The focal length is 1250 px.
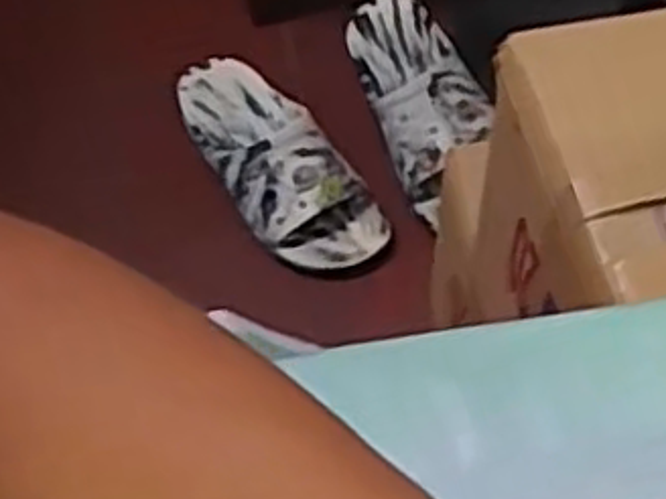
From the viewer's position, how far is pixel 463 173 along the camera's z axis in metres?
1.02

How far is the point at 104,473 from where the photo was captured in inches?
10.57

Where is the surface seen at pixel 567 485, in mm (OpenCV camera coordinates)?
(70, 70, 366)

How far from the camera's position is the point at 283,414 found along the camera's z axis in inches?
10.89

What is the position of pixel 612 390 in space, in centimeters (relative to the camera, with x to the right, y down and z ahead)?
(8.7, 4.4, 38.4)

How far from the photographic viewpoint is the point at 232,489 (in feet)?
0.87

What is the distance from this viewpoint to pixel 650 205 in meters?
0.63

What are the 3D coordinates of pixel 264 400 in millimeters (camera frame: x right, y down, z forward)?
(-15, 34, 279)

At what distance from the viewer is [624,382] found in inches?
15.18

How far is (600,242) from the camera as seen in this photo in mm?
628

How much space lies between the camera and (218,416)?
0.891ft

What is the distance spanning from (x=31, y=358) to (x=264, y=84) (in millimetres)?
1049

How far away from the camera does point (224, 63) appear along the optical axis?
1319mm
